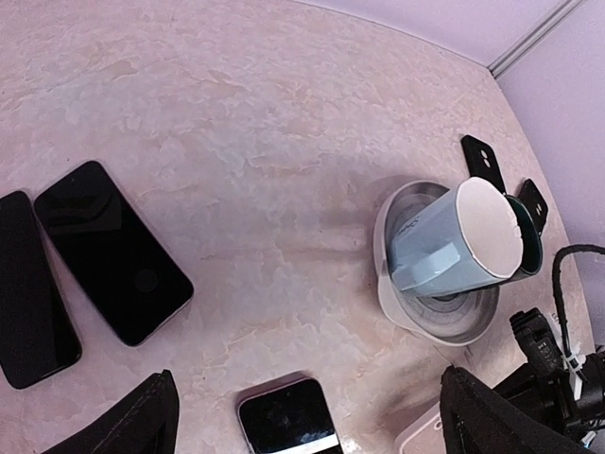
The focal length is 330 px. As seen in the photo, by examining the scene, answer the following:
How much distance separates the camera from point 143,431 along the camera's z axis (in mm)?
71

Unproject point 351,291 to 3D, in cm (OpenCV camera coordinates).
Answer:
(4.4, 5.9, 30.2)

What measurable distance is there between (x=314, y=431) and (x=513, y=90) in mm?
880

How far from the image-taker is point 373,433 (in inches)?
10.08

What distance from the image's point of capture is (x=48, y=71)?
0.255 metres

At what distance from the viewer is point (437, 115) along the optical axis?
0.475 metres

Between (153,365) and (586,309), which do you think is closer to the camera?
(153,365)

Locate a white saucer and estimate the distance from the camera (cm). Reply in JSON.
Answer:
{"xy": [416, 317], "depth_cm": 30.3}

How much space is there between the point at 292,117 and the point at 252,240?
0.152m

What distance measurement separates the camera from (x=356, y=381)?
27.0 centimetres

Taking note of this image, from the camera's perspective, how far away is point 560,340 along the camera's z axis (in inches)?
7.40

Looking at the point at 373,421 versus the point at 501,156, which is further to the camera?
the point at 501,156

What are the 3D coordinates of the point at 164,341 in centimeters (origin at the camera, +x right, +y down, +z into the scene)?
(-10.3, 8.5, 22.5)

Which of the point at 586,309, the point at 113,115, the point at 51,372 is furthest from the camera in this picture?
the point at 586,309

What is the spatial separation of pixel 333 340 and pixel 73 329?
21.1cm

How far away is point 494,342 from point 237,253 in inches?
12.86

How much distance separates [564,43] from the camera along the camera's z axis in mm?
533

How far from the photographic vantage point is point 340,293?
0.972ft
